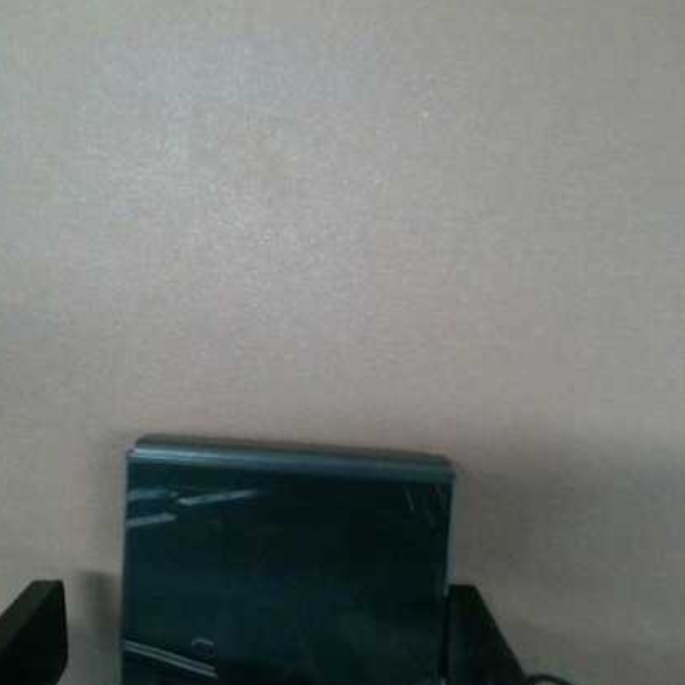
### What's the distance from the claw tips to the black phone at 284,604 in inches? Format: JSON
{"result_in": 0.9}

